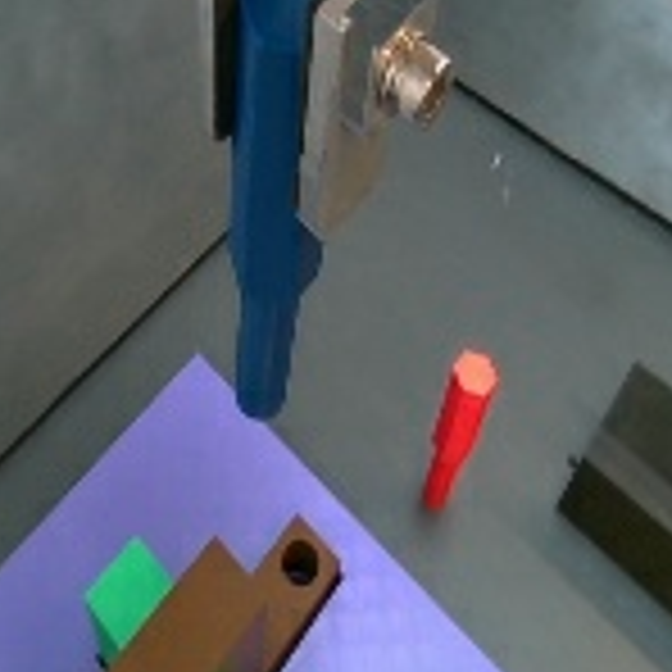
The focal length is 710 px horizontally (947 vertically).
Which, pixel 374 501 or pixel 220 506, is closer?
pixel 220 506

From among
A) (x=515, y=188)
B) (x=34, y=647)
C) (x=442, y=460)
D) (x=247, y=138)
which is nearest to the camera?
(x=247, y=138)

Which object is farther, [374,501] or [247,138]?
[374,501]

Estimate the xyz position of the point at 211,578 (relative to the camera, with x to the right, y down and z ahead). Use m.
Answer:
(-0.050, 0.072, 0.282)

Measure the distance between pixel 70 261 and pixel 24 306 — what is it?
3.8 centimetres

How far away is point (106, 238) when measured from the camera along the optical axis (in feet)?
1.565

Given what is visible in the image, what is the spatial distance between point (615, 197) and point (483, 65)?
142 millimetres

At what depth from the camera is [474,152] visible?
0.630 meters

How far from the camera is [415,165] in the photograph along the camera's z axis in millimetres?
613

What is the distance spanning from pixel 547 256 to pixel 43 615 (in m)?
0.416

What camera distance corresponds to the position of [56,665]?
334 millimetres

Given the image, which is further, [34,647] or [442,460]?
[442,460]

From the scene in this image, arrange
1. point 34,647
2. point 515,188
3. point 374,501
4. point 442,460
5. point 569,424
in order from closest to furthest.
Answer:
1. point 34,647
2. point 442,460
3. point 374,501
4. point 569,424
5. point 515,188

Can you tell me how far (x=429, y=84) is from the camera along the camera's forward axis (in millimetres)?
109

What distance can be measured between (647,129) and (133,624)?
0.506m

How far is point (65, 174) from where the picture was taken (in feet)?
1.498

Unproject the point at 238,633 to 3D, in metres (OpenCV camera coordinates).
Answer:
(-0.038, 0.085, 0.273)

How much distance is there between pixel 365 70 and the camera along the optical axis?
0.362 feet

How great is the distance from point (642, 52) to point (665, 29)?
2.0cm

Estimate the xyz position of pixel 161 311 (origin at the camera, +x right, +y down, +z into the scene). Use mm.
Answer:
(-128, -14, 510)

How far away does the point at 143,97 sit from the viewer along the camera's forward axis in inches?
19.44

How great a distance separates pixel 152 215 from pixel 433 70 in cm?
41.9

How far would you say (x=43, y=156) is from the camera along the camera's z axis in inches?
17.55
